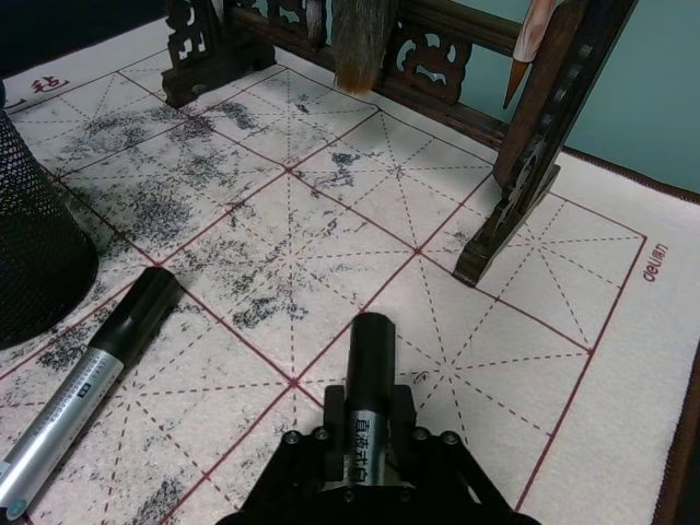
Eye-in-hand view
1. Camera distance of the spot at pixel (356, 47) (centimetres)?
about 21.1 centimetres
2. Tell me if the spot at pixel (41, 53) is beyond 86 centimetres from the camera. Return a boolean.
false
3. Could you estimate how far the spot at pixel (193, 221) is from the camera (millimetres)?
about 249 millimetres
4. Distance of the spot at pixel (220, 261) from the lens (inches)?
about 9.2 inches
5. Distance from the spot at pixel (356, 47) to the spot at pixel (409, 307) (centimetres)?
about 13.2 centimetres
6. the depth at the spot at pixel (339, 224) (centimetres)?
about 25.2 centimetres
